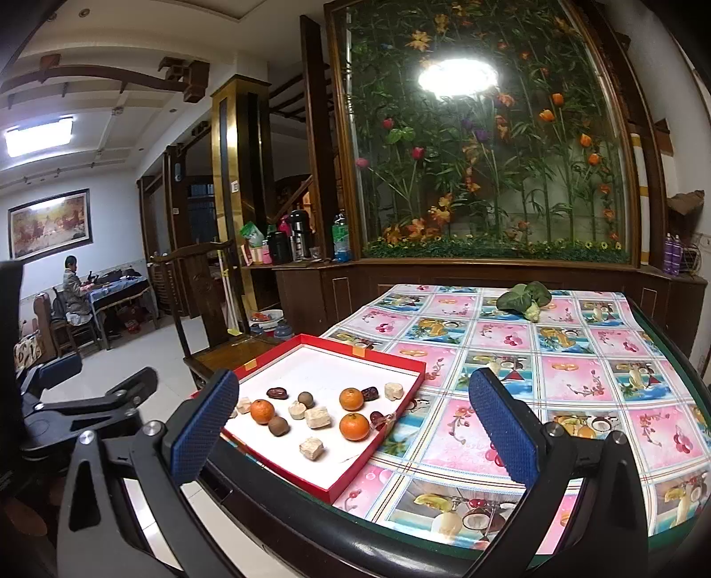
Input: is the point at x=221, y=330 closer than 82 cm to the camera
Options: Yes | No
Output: No
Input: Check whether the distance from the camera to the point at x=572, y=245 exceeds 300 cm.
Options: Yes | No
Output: No
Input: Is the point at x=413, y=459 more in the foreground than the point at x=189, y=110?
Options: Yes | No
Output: Yes
